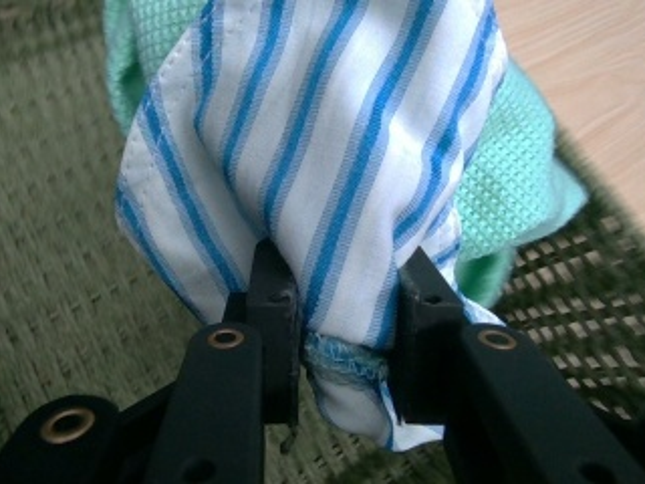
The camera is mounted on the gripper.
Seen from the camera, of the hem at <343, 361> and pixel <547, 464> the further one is the hem at <343, 361>.
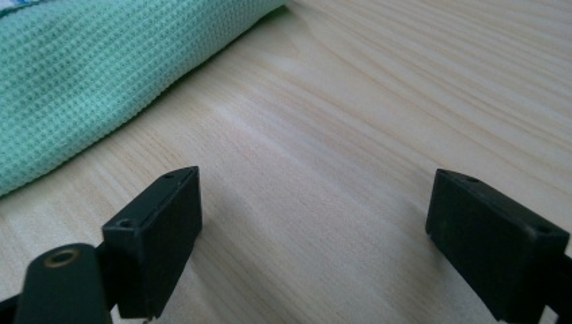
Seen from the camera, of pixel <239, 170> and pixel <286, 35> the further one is pixel <286, 35>.
